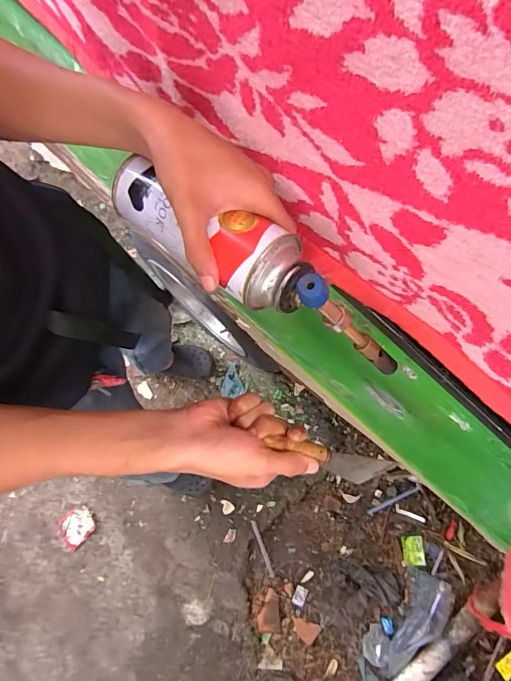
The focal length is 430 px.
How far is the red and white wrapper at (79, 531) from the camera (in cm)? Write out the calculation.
Edge pixels: (91, 512), (62, 542)
Real span: about 12.8 cm
Span in pixels = sqrt((91 - 62)^2 + (542 - 512)^2) = 42 px
Depth = focal length * real span / span in pixels = 430 * 12.8 / 42 = 131.0 cm
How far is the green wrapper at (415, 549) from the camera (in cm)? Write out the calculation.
Edge pixels: (414, 535), (414, 566)
Real span: about 9.5 cm
Span in pixels = 566 - 535 = 31 px
Depth = focal length * real span / span in pixels = 430 * 9.5 / 31 = 131.8 cm
